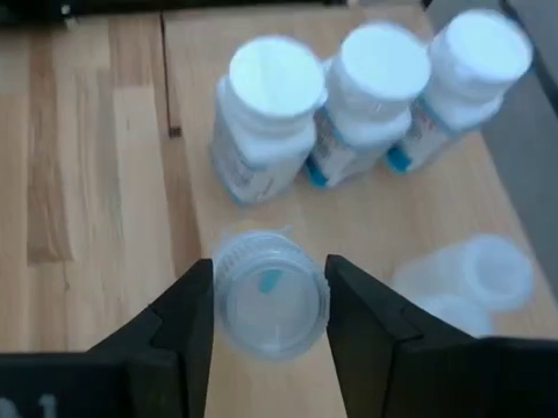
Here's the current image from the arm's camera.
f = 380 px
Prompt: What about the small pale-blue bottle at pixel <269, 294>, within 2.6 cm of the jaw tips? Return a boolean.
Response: True

